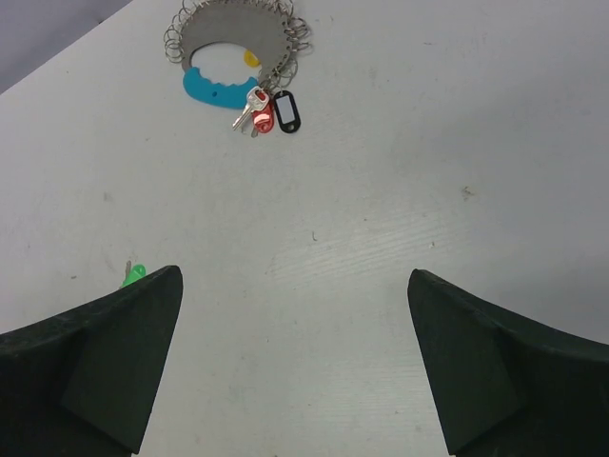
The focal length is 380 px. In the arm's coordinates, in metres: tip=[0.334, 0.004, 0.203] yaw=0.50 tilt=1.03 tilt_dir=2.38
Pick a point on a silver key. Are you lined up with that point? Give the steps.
Silver key: pixel (257, 104)
Where the gripper would land, going straight down: (401, 267)
Gap right in the image: about -0.147 m
Gap up in the image: about 0.171 m
Image right, in the arm's axes = (cos(yaw), sin(yaw)) = (cos(0.50), sin(0.50)) = (0.878, 0.479)
Image up, in the arm's axes = (-sin(yaw), cos(yaw)) = (-0.479, 0.878)
Move = gap right * image right + gap up * image up = -0.147 * (0.878, 0.479) + 0.171 * (-0.479, 0.878) = (-0.211, 0.080) m
Goal = tip + move = (0.334, 0.004) + (-0.211, 0.080) = (0.123, 0.084) m
Distance to move = sqrt((-0.211)^2 + 0.080^2) = 0.226 m
Lined up (within 0.02 m)? 0.226 >= 0.02, so no
